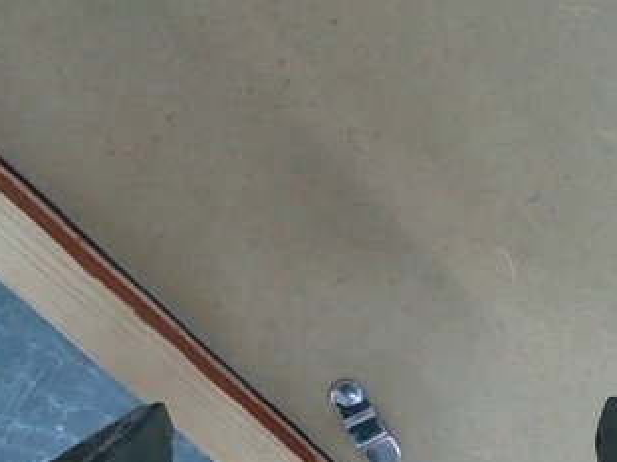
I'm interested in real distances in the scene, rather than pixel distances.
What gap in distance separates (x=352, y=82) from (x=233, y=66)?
2.3cm

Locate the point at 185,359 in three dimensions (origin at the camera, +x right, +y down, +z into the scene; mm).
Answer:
(-25, 27, 181)

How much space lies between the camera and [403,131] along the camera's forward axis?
0.572 ft

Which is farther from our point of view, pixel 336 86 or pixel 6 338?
pixel 6 338

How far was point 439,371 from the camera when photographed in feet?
0.617

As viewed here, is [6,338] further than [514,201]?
Yes

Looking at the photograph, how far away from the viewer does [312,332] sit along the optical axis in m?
0.186

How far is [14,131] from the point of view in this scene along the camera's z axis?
177 millimetres

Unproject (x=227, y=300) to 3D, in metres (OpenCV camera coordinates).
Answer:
(-0.017, 0.015, 0.185)

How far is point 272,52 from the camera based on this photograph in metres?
0.171

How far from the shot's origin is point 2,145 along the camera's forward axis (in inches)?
6.97

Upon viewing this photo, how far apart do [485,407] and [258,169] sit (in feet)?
0.240

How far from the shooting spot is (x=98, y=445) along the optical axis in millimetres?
123

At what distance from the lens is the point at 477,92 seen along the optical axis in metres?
0.172

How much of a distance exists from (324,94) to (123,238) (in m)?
0.051

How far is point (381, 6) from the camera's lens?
0.169 m

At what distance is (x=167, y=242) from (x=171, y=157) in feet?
0.058

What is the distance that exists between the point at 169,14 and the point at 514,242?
3.23 inches

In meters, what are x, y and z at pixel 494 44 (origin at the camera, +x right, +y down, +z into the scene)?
(0.037, -0.036, 0.169)

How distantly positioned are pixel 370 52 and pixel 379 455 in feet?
0.288
